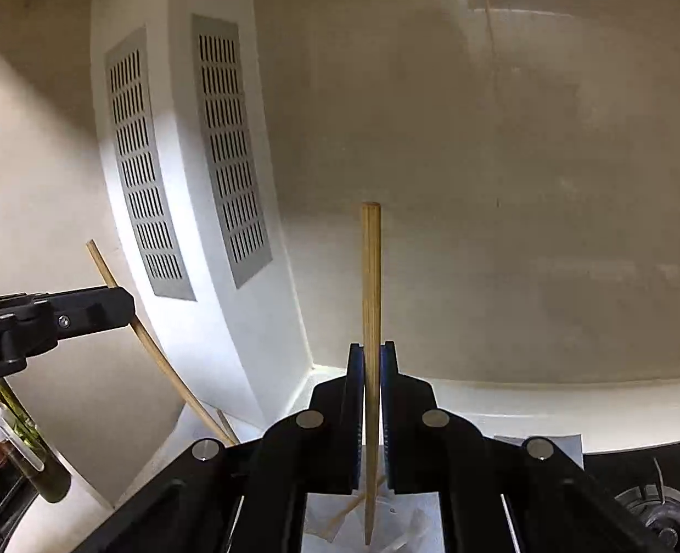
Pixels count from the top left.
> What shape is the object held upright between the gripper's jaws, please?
It is a long, thin, straight stick that tapers towards its lower end.
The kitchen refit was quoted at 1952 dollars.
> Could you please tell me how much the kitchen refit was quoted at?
The kitchen refit was quoted at 1952 dollars.
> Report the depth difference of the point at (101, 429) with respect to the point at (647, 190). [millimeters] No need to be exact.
about 63 mm
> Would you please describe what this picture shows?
A black gripper holds a wooden stick upright over a white counter, with another wooden stick at a black gripper on the left, beige walls and a white corner panel with grey vents behind, and part of a stove at the lower right.
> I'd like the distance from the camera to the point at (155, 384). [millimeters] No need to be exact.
about 398 mm
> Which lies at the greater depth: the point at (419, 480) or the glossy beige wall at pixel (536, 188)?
the glossy beige wall at pixel (536, 188)
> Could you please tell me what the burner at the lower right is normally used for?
Cooking or heating food
